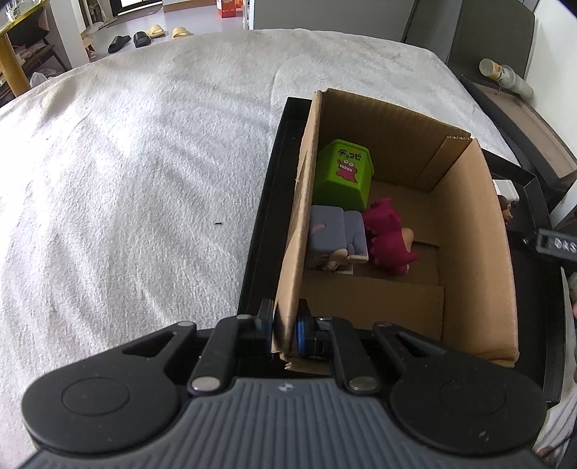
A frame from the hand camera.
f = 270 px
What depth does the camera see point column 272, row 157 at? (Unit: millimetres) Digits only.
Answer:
250
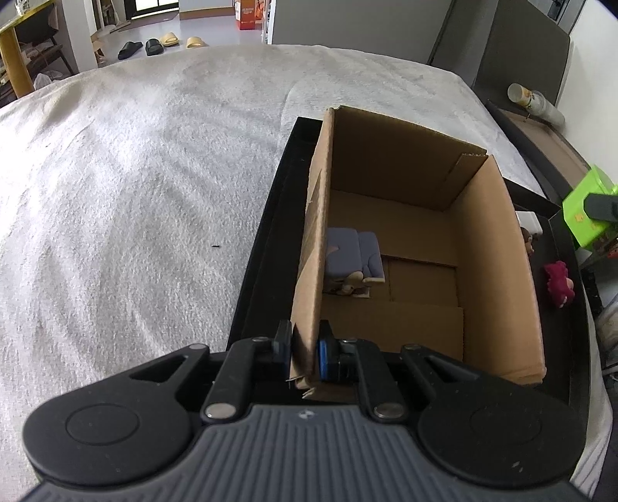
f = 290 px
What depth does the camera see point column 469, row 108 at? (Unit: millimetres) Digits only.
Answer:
441
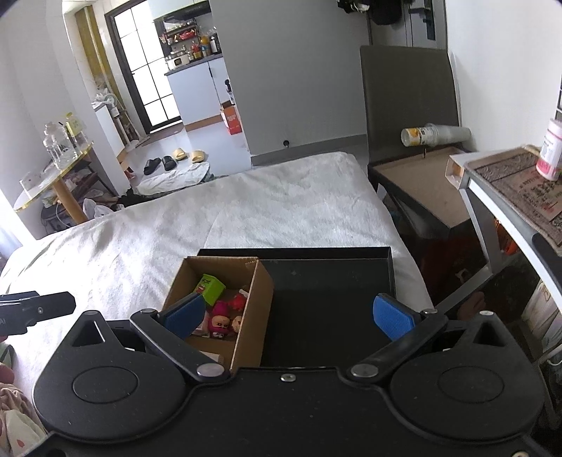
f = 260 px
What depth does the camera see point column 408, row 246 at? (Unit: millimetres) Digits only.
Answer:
616
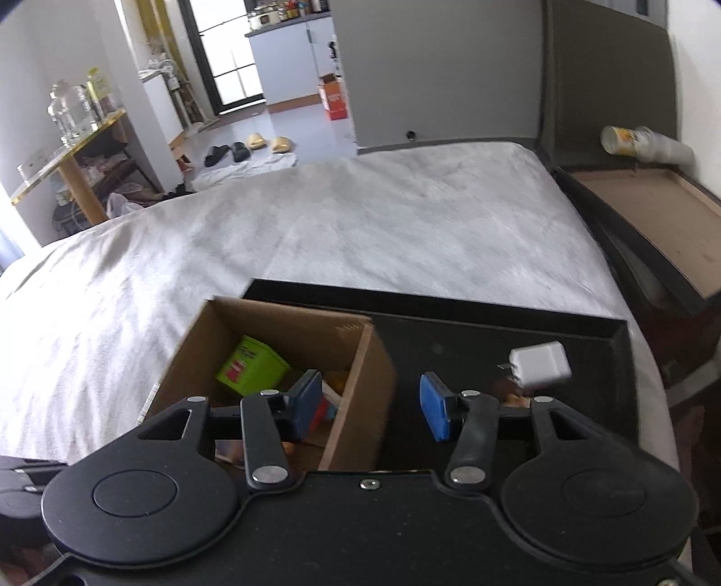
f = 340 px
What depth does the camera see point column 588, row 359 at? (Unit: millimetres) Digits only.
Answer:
272
